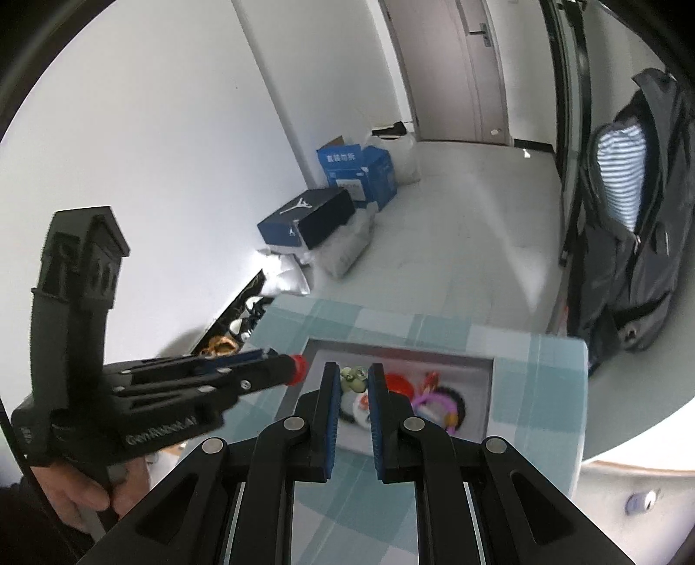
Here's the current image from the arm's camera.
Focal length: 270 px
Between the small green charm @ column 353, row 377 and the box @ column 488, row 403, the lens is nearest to the small green charm.
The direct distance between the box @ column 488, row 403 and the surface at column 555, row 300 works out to 78.8 cm.
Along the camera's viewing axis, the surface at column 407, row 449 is 7.2 cm out.
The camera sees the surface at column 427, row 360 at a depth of 23.5 cm.
